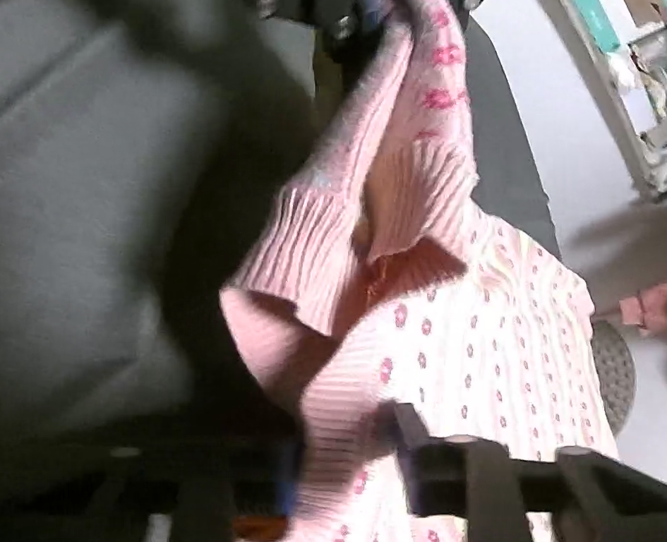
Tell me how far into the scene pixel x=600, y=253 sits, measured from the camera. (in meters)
About 1.468 meters
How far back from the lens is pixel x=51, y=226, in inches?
About 5.9 inches
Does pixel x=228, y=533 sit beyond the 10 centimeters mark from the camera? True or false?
False
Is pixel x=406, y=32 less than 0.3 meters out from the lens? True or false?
True
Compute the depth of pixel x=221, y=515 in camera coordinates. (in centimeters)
About 6.7 centimeters
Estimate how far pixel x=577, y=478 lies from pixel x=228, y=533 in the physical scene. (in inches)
About 2.2 inches
